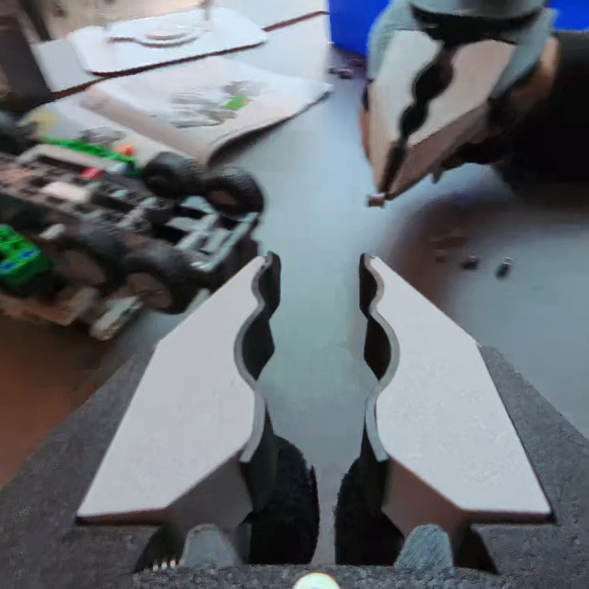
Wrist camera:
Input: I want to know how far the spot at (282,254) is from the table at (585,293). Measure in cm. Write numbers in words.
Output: twenty centimetres
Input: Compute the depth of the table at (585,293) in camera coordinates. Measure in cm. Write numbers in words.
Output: twenty-six centimetres
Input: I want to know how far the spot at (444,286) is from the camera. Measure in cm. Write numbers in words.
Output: twenty-seven centimetres
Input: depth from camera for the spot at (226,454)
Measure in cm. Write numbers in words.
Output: seven centimetres
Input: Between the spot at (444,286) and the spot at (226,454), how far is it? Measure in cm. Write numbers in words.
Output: twenty-three centimetres
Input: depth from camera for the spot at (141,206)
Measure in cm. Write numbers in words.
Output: twenty centimetres
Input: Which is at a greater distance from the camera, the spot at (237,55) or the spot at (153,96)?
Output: the spot at (237,55)
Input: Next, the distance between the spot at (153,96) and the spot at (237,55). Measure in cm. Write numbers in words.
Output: seventeen centimetres
